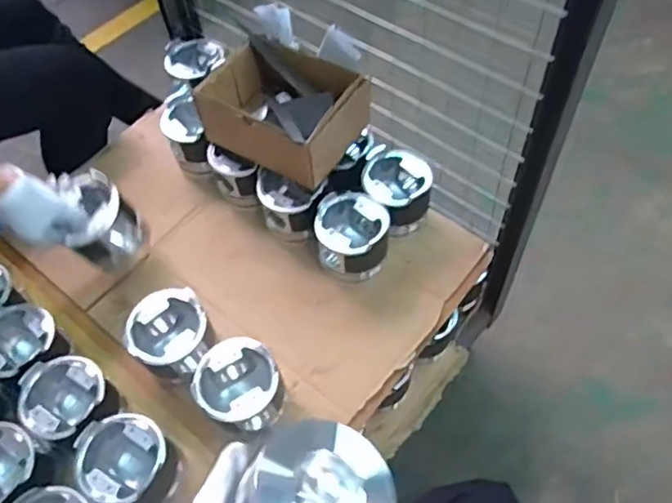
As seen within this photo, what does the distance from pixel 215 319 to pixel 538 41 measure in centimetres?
54.1

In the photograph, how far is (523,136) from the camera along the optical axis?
0.699 metres

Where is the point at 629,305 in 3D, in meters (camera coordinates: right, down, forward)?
(0.585, 0.108, 1.188)

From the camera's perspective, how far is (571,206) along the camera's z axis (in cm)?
135.0

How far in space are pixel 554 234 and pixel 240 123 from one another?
31.81 inches

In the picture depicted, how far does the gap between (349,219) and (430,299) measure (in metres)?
0.162

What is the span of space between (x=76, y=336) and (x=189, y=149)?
323 mm

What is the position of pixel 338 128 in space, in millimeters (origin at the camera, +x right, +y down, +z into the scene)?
(3, -162, 786)

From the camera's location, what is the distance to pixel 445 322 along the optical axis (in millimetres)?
838

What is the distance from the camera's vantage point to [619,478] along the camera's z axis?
101.8 centimetres

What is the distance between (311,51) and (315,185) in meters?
0.200

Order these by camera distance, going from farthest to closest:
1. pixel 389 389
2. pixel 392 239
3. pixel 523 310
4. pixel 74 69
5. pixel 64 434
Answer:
pixel 523 310
pixel 74 69
pixel 392 239
pixel 389 389
pixel 64 434

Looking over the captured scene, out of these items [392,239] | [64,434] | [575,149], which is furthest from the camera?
[575,149]

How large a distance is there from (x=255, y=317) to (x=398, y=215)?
0.245 metres

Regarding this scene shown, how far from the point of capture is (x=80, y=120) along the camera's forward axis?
3.529 feet

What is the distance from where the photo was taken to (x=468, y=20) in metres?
0.640

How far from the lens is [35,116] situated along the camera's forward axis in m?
1.014

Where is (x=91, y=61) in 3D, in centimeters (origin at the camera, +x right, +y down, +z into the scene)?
(-42.1, -32.7, 102.3)

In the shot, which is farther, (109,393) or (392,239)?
(392,239)

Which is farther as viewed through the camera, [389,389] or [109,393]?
[389,389]

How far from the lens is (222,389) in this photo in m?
0.732

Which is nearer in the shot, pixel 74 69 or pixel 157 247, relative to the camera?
pixel 157 247

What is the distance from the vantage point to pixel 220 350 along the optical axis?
71.5 centimetres
